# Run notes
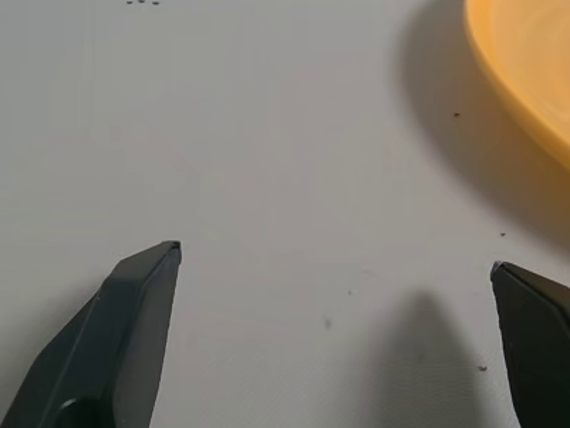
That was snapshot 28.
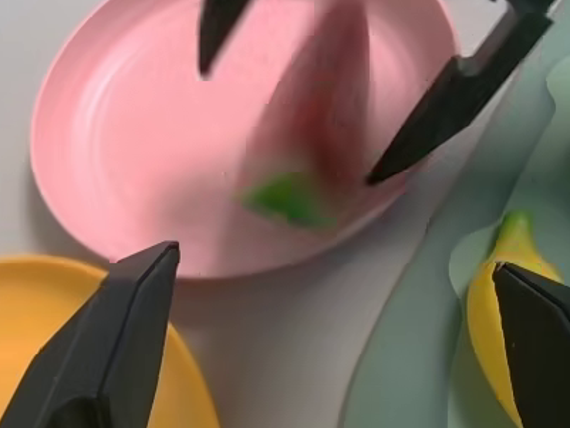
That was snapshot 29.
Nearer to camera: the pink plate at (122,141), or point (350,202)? point (350,202)
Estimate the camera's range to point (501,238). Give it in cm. 19.9
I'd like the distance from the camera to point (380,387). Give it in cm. 19.5
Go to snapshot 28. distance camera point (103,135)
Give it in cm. 19.3
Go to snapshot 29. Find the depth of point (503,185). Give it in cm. 22.2
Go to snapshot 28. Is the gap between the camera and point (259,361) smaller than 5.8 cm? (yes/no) no
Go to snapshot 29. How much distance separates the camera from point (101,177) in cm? 26.1
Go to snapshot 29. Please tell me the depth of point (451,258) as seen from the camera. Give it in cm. 21.2
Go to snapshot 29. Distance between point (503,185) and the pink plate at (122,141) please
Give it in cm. 17.4
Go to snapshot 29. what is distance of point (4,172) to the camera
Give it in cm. 28.4
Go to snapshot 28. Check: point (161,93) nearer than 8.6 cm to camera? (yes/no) no
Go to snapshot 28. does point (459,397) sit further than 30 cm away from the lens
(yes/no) no
